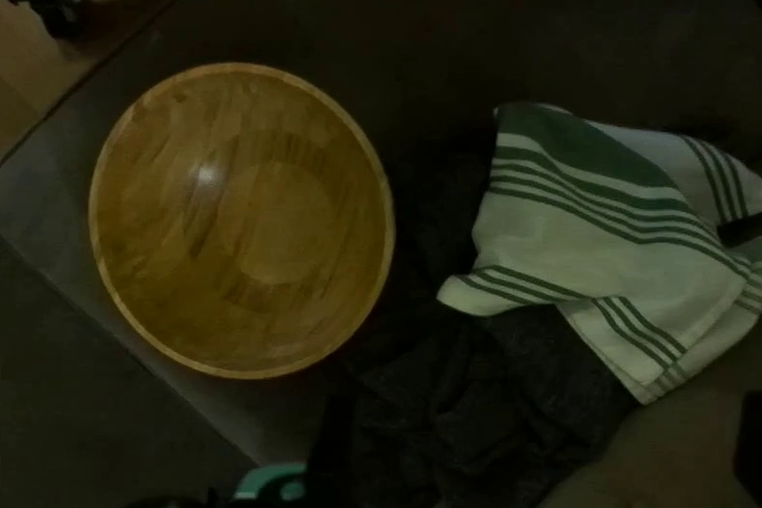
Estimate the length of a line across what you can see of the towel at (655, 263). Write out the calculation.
True size: about 29.8 cm
Opposite edges: (490, 180), (758, 315)
Apparent size = sqrt((758 - 490)^2 + (315 - 180)^2) = 300 px
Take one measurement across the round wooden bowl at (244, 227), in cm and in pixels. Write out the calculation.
True size: about 28.3 cm
Opposite edges: (241, 64), (241, 378)
Apparent size = 378 - 64 = 314 px
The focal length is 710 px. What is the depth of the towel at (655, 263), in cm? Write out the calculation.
Distance = focal length * true size / apparent size = 710 * 29.8 / 300 = 70.5 cm
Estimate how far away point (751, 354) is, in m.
0.719
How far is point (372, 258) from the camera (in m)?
0.669
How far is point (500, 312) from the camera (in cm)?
69.0
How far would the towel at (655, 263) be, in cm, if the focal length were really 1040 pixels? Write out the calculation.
Distance = focal length * true size / apparent size = 1040 * 29.8 / 300 = 103.3 cm
